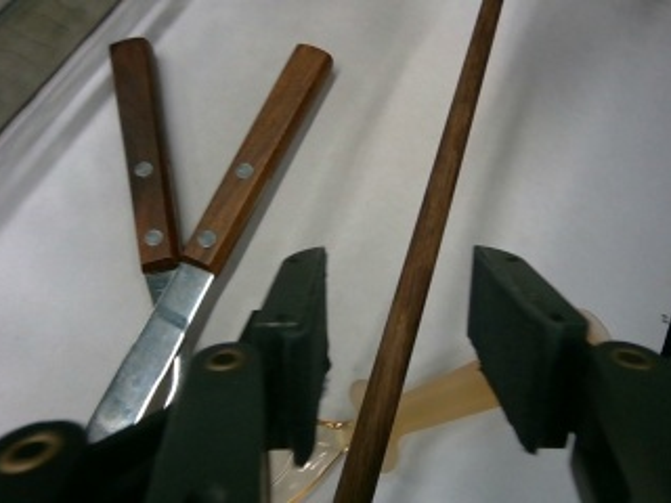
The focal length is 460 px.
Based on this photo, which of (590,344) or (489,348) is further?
(489,348)

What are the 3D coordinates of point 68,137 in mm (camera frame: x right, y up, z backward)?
(-104, 45, -183)

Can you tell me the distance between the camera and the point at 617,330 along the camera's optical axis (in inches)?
5.85

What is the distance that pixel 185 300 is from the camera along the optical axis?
0.501 feet

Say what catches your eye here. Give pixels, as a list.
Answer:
- stick (422, 242)

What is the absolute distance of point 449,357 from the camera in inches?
5.86

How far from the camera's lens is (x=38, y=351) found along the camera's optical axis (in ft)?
0.512

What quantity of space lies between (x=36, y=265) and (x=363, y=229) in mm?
116

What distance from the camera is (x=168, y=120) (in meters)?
0.183

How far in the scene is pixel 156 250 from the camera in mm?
155

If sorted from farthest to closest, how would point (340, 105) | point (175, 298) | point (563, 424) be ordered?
point (340, 105)
point (175, 298)
point (563, 424)

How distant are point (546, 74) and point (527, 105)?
1.9 centimetres

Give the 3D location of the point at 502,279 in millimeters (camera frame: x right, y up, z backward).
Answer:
(32, -5, -85)

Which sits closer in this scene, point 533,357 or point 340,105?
point 533,357

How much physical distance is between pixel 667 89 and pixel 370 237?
0.459 ft

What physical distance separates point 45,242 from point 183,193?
0.168 feet

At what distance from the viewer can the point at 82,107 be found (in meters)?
0.187

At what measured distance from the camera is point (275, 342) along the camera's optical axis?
73mm
